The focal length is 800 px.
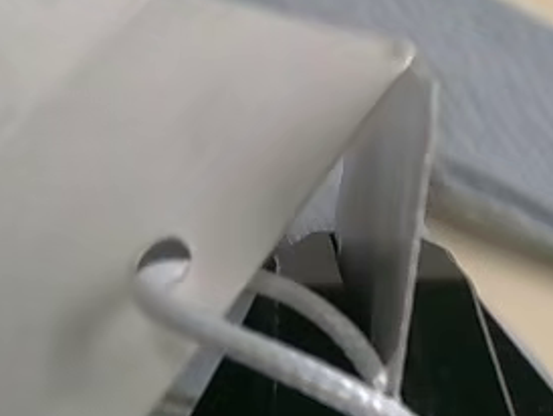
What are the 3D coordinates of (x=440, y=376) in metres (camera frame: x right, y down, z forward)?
(0.014, 0.014, 0.066)

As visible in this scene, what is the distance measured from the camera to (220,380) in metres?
0.064

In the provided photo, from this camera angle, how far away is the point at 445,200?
0.250 meters

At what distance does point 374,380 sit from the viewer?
0.067 meters

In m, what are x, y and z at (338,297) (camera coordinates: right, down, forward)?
(0.006, 0.008, 0.072)

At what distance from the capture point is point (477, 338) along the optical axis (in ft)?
0.223

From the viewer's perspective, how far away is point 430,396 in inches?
2.57

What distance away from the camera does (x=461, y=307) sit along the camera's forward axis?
0.070 metres

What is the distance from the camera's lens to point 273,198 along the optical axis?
0.070 m

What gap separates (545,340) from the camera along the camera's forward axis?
0.786 ft

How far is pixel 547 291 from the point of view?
0.830ft
